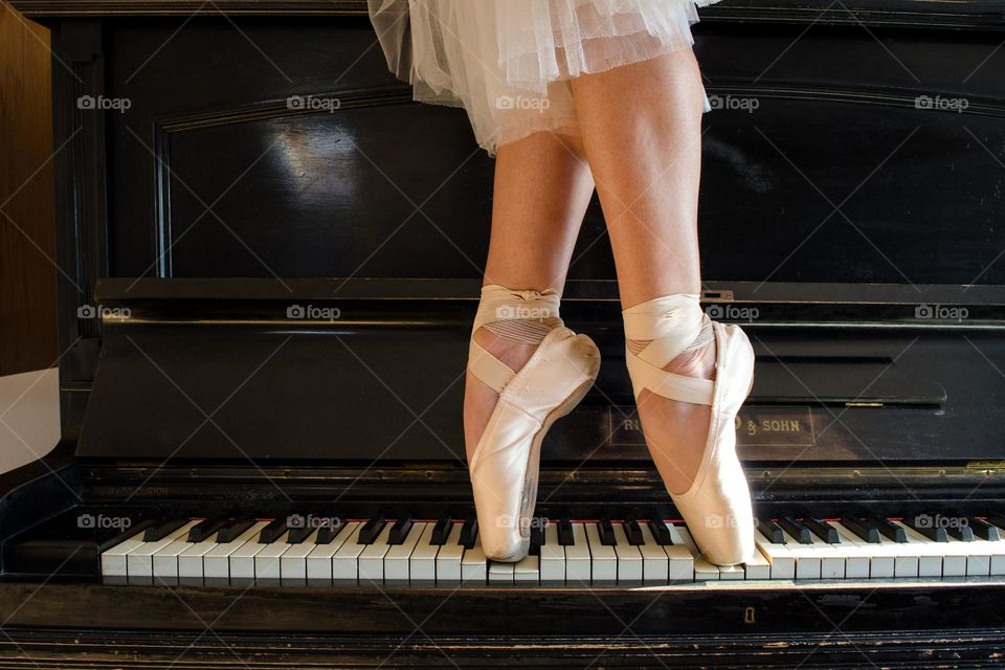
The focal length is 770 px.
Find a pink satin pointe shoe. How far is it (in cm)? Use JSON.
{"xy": [522, 423], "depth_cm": 73.1}
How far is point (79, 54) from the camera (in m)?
0.962
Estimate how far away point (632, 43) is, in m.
0.643
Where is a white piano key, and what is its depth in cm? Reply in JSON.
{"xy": [147, 555], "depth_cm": 72.2}
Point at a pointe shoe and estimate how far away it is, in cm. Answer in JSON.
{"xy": [719, 458], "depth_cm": 67.0}
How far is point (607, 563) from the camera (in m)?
0.722
